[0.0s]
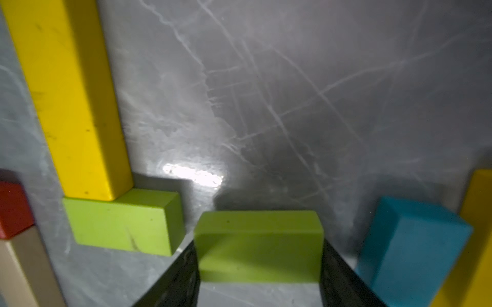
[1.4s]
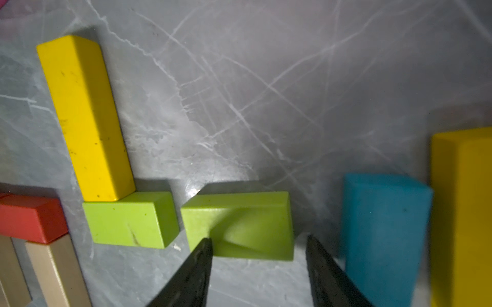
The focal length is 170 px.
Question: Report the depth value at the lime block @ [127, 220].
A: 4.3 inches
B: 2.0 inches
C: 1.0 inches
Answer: A

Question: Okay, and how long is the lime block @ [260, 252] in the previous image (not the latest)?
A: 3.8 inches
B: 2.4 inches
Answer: B

